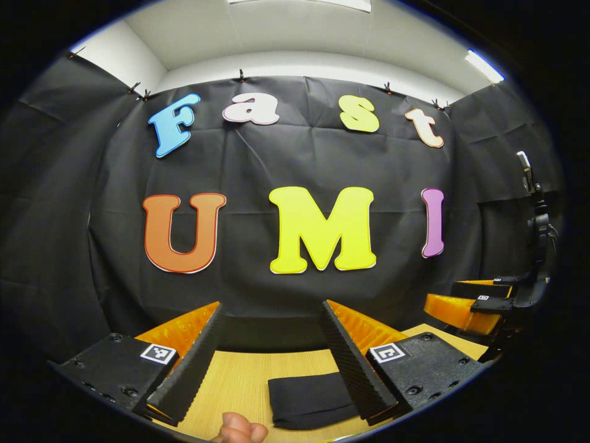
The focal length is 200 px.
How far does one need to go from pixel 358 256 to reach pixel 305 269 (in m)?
0.177

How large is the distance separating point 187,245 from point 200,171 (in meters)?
0.278

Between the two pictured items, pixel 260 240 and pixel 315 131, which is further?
pixel 315 131

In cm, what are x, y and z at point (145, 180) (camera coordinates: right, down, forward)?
(-53.6, -17.6, 55.0)

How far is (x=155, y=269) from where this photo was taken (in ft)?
1.632

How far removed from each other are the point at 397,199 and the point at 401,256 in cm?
23.3

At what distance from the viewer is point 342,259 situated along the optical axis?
0.580m

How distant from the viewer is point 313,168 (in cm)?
62.8

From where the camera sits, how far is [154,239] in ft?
1.689

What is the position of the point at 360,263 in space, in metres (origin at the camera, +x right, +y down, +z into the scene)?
(0.211, 0.150, 0.590)

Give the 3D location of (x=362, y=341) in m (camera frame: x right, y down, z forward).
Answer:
(0.036, 0.068, 0.078)

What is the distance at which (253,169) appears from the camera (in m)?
0.599

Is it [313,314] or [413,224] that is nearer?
[313,314]

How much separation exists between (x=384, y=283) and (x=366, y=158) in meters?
0.510

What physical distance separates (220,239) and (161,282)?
0.263m

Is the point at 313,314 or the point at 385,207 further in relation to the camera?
the point at 385,207

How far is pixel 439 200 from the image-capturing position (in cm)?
65.3

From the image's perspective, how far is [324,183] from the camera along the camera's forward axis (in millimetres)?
622

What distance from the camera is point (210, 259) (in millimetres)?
526

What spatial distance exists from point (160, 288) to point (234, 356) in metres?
0.354

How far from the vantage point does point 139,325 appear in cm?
45.5
